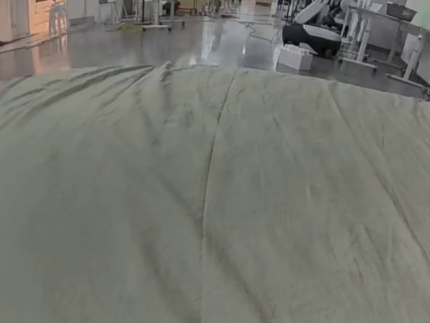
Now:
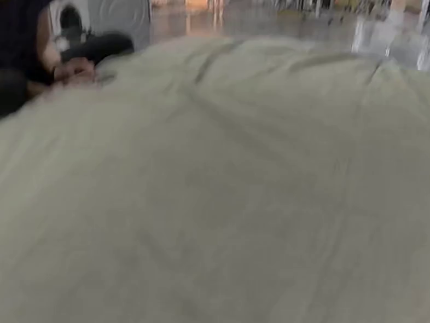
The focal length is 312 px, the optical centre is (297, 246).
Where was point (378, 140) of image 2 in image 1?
[46, 199]
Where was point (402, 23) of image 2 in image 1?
[253, 18]
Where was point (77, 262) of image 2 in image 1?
out of view
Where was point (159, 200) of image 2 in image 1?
out of view
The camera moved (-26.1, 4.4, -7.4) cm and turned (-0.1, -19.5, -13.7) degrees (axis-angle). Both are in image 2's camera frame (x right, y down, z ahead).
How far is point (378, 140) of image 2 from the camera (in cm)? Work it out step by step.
Match in image 1: (46, 199)
Lens distortion: too large to triangulate
Depth ≈ 40.7 cm
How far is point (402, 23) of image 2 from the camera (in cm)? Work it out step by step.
Match in image 1: (253, 18)
Lens distortion: too large to triangulate
Depth ≈ 501.0 cm
